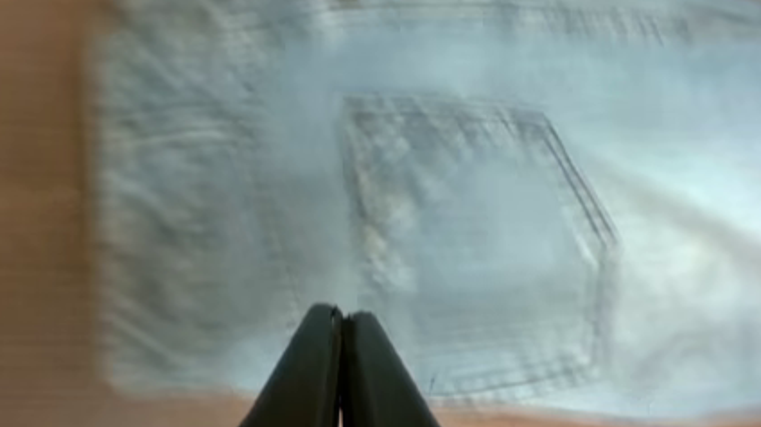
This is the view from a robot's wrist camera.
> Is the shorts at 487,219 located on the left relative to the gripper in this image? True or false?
false
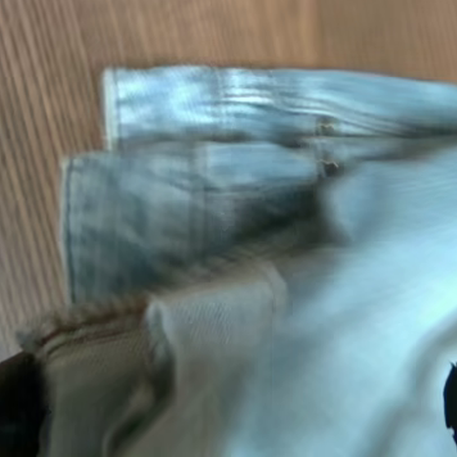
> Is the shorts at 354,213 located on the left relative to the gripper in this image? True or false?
false
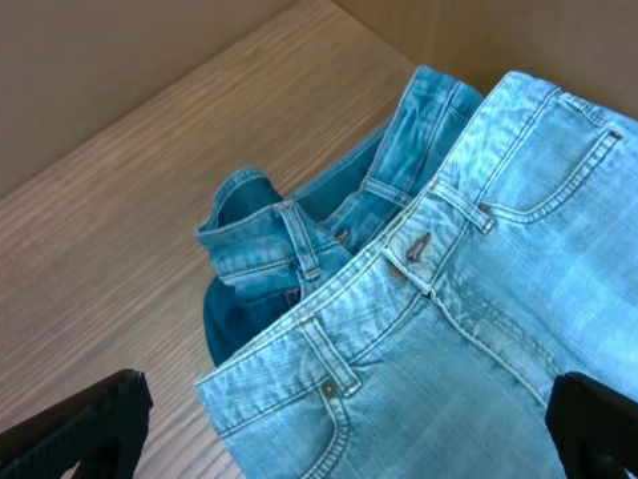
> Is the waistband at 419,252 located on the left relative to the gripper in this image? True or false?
false
